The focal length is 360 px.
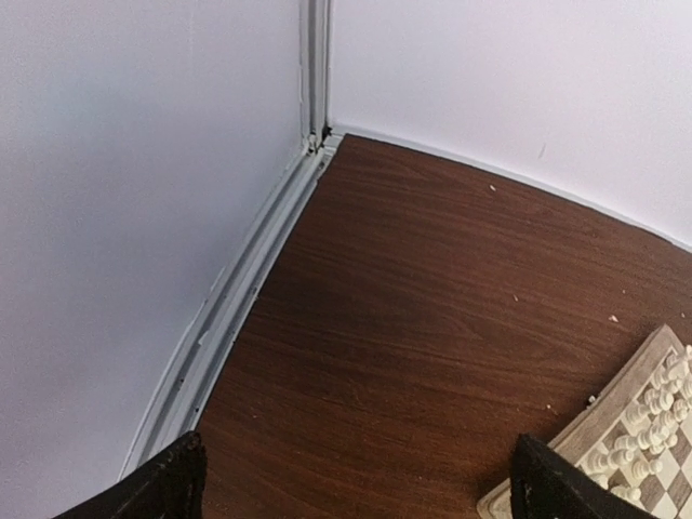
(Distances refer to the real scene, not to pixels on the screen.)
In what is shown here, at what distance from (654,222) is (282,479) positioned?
602 millimetres

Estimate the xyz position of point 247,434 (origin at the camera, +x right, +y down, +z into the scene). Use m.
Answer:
(-0.082, 0.124, 0.249)

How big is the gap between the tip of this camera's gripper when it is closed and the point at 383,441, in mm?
179

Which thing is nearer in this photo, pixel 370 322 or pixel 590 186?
pixel 370 322

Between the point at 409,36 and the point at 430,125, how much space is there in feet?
0.42

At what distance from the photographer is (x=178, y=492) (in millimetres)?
76

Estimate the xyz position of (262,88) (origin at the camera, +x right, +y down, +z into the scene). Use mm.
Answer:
(-96, -187, 335)

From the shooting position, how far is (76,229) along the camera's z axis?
0.16 m

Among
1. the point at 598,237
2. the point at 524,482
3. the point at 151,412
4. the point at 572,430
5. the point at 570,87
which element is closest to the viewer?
the point at 524,482

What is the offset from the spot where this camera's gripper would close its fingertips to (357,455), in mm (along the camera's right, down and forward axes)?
(0, 84, 153)

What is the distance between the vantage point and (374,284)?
33.3cm

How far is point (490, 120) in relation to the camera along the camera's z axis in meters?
0.42

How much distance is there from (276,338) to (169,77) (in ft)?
0.72

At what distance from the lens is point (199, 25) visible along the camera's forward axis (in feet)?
0.68

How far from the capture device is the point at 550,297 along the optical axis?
1.108 feet

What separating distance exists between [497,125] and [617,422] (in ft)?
1.22

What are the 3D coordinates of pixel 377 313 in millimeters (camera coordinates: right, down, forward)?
(20, 37, 317)

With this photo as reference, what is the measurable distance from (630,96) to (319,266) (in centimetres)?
42.3

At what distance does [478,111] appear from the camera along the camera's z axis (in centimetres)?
42.0

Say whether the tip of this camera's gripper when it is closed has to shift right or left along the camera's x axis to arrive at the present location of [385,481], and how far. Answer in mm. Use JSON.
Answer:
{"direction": "right", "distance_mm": 21}

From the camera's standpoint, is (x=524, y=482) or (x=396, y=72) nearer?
(x=524, y=482)

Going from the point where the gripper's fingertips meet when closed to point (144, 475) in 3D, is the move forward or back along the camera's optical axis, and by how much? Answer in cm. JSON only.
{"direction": "back", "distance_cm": 2.8}

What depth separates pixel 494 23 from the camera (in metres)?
0.32

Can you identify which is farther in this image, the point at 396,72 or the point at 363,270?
the point at 396,72

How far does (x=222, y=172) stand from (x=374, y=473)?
285mm

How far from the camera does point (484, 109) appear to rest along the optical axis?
414 mm

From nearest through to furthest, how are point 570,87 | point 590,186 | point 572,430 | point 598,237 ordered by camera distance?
point 572,430 → point 570,87 → point 598,237 → point 590,186
